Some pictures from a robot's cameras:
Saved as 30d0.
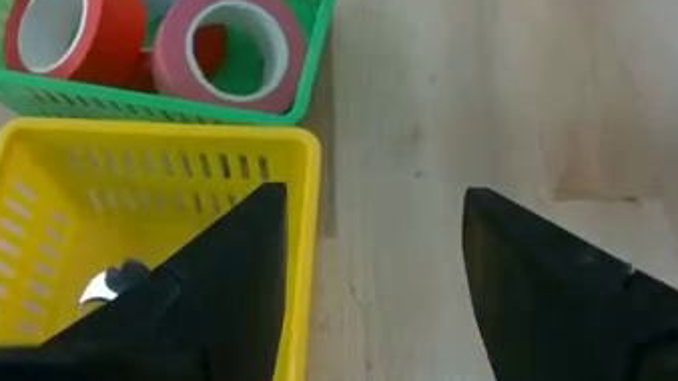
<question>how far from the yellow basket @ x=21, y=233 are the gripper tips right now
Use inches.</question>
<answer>6.7</answer>
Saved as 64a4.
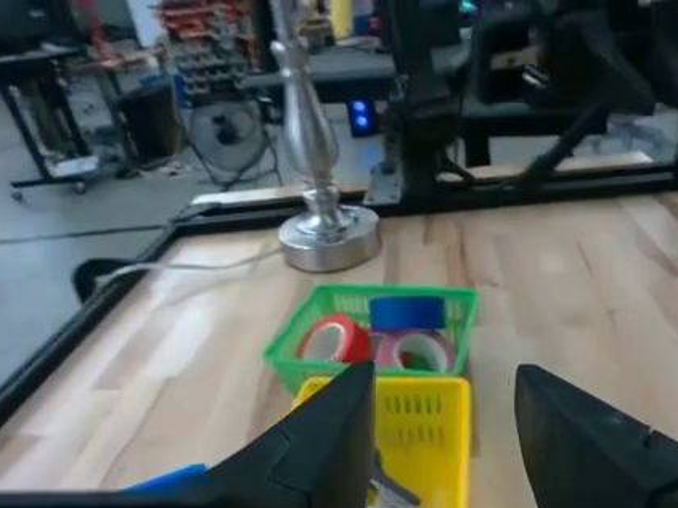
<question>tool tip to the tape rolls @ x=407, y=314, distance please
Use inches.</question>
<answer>11.3</answer>
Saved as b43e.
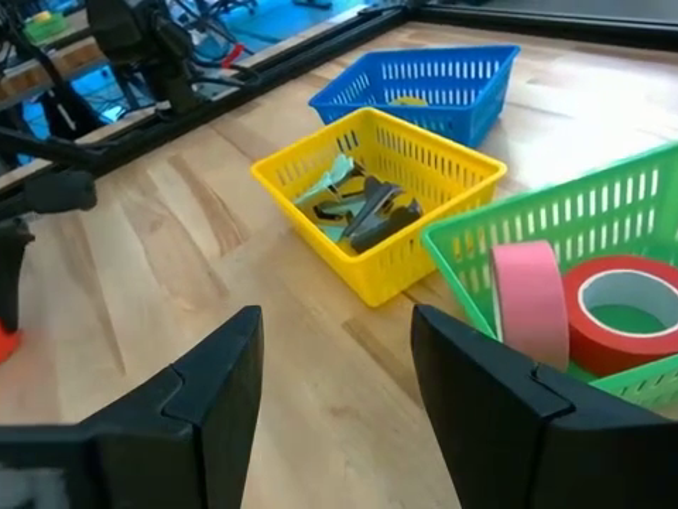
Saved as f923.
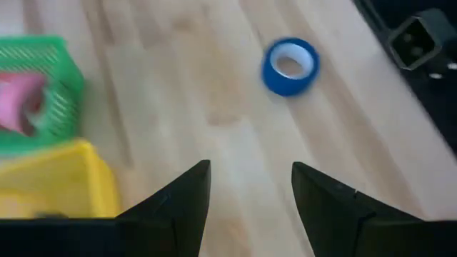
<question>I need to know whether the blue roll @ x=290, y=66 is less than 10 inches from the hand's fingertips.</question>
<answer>Yes</answer>
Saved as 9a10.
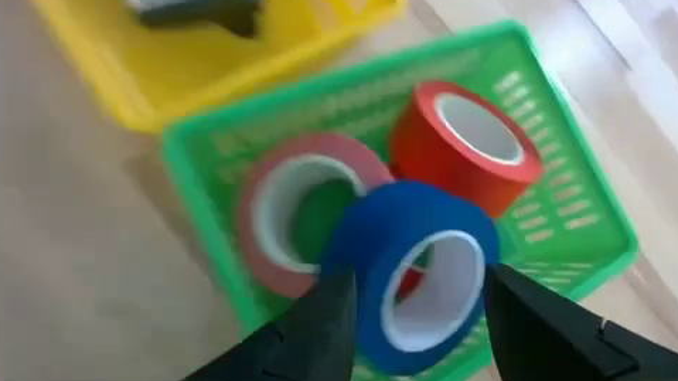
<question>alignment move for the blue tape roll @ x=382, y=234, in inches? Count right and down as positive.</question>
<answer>[-0.5, -0.1]</answer>
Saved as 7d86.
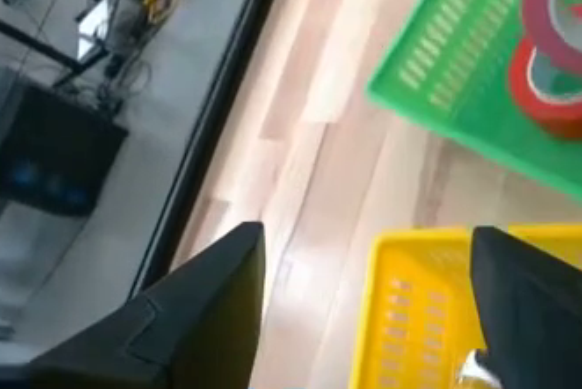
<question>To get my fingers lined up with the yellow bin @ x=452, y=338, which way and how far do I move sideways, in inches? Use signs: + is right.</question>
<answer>2.1</answer>
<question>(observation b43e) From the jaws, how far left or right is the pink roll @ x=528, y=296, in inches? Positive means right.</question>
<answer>3.4</answer>
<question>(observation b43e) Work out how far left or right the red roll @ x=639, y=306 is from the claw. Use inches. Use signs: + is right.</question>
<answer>6.2</answer>
